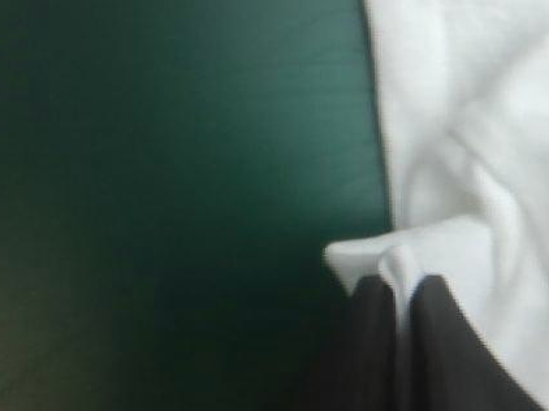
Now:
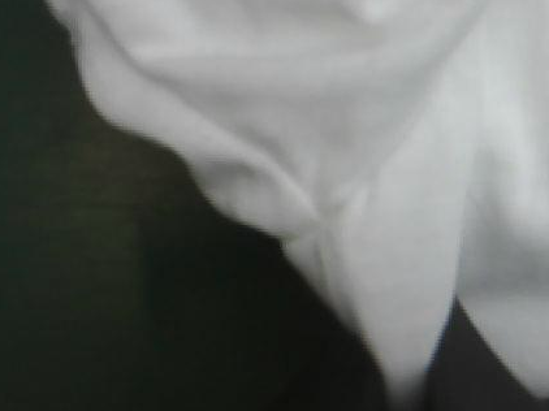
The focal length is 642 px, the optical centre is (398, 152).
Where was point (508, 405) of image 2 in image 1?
on the gripper
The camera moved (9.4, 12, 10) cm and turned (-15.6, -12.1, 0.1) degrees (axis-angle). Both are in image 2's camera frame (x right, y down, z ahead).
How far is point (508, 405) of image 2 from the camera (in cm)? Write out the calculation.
Same point in image 1: it moves with the camera, so can't triangulate
Depth by eye ≈ 7.5 cm
